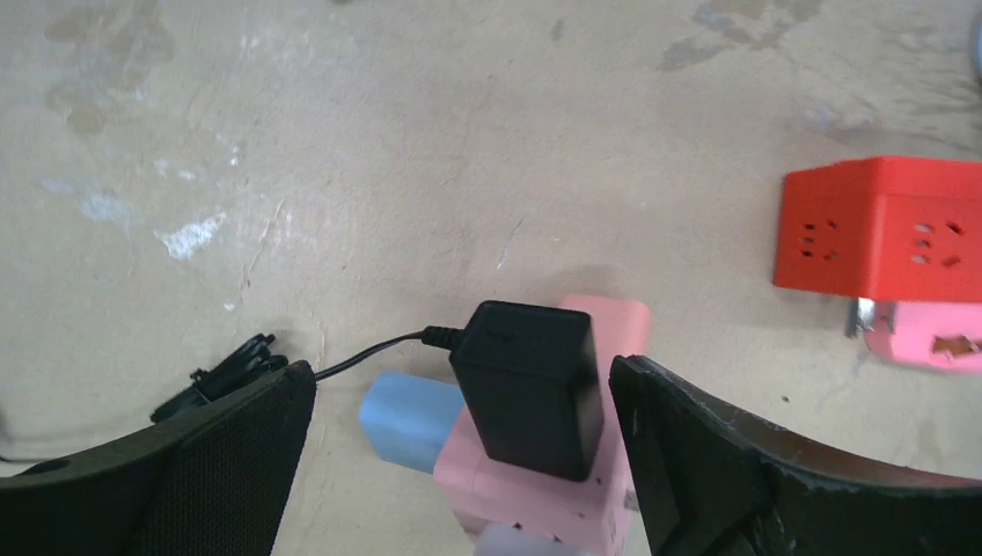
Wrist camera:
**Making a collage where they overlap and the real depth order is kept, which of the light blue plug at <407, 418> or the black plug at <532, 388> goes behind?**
The light blue plug

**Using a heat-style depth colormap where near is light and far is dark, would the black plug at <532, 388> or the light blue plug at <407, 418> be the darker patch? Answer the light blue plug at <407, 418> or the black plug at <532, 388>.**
The light blue plug

